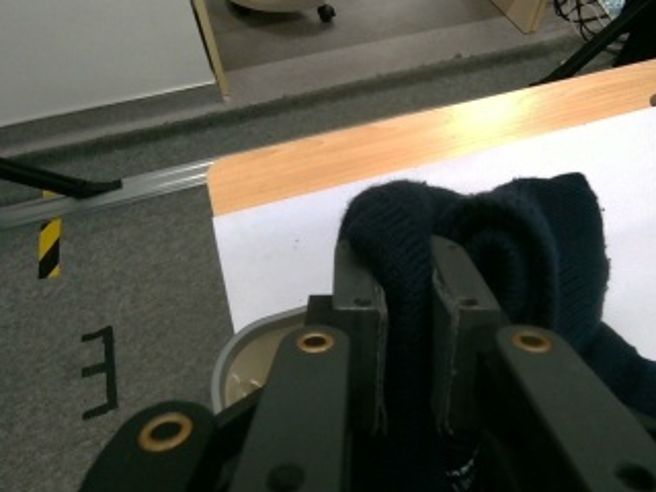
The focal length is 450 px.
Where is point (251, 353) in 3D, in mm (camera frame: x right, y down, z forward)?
(-44, 63, 260)

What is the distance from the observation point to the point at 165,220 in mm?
1194

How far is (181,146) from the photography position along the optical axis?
135.5cm

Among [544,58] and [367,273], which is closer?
[367,273]

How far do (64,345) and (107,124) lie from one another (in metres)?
0.705

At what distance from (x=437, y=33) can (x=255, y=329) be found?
1687 millimetres

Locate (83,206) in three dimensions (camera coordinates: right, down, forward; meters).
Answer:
(-0.665, -0.109, 1.231)

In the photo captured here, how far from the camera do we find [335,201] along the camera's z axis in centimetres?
41.8

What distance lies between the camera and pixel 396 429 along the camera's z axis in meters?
0.091

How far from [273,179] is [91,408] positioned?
751 mm

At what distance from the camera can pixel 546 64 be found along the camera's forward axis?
1.551m

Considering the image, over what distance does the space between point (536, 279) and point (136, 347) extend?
102.7 cm

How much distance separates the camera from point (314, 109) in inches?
56.54

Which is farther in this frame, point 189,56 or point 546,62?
point 546,62

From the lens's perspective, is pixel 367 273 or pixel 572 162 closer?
pixel 367 273

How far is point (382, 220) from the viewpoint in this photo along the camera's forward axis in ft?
0.312

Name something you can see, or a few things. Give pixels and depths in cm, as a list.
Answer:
- sweater (486, 247): 12.0 cm
- metal rail (89, 201): 123.6 cm

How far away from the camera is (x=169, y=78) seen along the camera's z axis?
1.343m
